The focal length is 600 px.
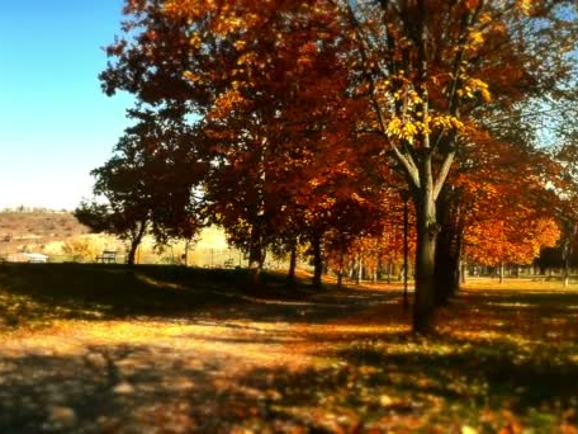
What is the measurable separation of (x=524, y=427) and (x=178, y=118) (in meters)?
26.4

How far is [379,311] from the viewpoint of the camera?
2442 cm

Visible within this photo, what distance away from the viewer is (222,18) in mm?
13254

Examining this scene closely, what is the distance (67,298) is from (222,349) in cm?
988

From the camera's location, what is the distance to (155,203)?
3045cm

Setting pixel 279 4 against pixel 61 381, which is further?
pixel 279 4

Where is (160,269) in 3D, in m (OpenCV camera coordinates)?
(-7.63, 3.12, 35.60)

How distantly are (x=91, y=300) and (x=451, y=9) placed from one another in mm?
15111

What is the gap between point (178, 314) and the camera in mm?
20691

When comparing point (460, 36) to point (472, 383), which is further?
point (460, 36)

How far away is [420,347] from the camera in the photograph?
487 inches

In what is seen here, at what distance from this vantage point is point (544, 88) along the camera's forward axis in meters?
16.7

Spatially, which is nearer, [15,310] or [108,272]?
[15,310]

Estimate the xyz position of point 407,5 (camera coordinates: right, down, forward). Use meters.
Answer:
(2.62, -4.66, 13.19)

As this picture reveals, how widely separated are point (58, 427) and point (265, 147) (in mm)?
19251

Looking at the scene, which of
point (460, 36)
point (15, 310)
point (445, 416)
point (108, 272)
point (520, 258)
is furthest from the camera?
point (520, 258)

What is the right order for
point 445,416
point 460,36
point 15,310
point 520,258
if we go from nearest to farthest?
point 445,416, point 460,36, point 15,310, point 520,258

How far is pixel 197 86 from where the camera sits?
27.7m

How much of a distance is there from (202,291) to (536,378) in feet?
68.3

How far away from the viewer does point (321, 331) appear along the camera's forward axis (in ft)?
54.7

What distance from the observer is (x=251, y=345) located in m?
13.5

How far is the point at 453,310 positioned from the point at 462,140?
259 inches

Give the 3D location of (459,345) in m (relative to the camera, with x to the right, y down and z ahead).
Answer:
(3.55, 2.68, 12.42)
